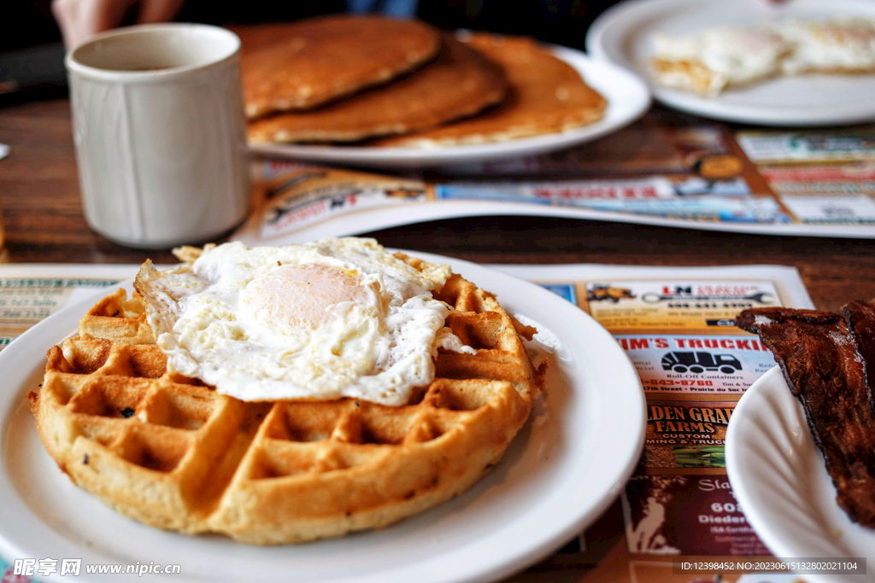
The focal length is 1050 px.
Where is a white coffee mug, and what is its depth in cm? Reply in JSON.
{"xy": [159, 134], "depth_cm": 46.0}
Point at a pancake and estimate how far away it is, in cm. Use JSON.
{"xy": [396, 102], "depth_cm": 56.4}
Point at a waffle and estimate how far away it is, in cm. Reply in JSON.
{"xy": [277, 443], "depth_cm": 33.5}
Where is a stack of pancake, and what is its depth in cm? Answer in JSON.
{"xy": [407, 84], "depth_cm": 58.1}
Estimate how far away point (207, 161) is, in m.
0.474
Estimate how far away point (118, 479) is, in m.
0.327
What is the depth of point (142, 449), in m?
0.342
